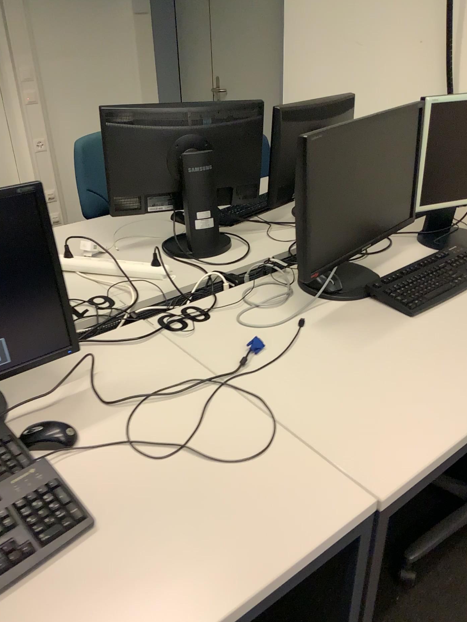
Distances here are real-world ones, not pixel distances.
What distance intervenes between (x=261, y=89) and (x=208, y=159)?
5.99 ft

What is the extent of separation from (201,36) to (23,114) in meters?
1.36

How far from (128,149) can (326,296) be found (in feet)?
2.60

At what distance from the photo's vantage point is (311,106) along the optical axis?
2.03m

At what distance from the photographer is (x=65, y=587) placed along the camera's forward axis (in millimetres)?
764

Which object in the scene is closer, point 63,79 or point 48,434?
point 48,434

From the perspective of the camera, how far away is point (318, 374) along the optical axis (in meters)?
1.20

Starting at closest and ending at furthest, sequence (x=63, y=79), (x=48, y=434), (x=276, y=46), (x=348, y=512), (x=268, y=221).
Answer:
1. (x=348, y=512)
2. (x=48, y=434)
3. (x=268, y=221)
4. (x=276, y=46)
5. (x=63, y=79)

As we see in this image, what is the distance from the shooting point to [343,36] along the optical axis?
2.52 m

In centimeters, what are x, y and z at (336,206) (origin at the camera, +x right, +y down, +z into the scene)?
(27, -27, 138)

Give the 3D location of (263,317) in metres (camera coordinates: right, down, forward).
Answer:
(0.08, 0.02, 1.43)

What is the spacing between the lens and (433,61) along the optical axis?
7.27ft

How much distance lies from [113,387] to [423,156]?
45.9 inches

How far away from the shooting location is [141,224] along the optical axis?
2039 millimetres

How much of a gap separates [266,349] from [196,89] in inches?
123

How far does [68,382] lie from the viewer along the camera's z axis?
120 cm

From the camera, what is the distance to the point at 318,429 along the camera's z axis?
3.42ft

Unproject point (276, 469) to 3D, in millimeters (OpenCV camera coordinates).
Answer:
(77, 284, 955)

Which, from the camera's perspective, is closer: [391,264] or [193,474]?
[193,474]

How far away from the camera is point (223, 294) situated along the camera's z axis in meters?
1.57

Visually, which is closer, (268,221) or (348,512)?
(348,512)

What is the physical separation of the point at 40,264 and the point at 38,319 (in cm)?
12

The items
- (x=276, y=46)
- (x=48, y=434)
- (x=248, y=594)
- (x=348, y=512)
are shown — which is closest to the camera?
(x=248, y=594)
